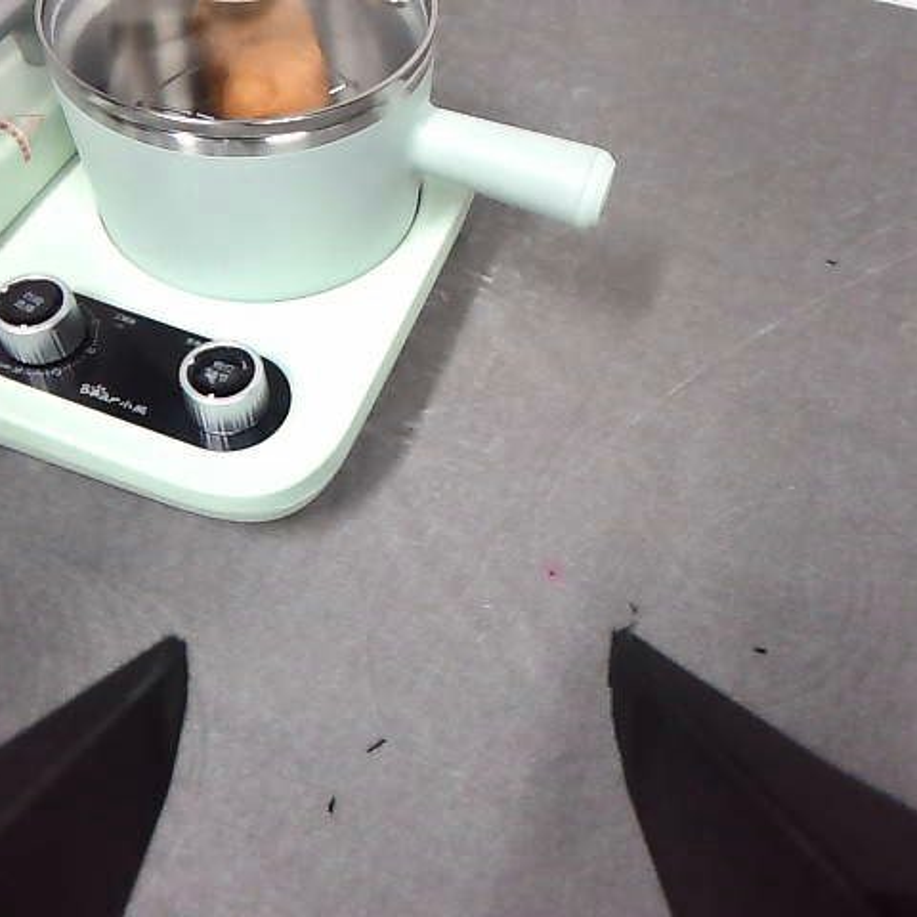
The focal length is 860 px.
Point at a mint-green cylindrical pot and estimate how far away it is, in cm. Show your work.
Position in the image: (277, 209)
Endpoints: (79, 149), (600, 149)
Apparent size = 600 − 79 = 521 px
Real size ≈ 20.8 cm
Distance from the camera = focal length × real size / apparent size = 860 × 20.8 / 521 = 34.3 cm
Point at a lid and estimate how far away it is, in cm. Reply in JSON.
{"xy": [155, 67], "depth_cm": 38.6}
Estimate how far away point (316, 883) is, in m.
0.31
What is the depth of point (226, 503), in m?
0.33
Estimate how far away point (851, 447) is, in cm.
41.7
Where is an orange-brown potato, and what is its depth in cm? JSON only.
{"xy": [260, 52], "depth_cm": 34.5}
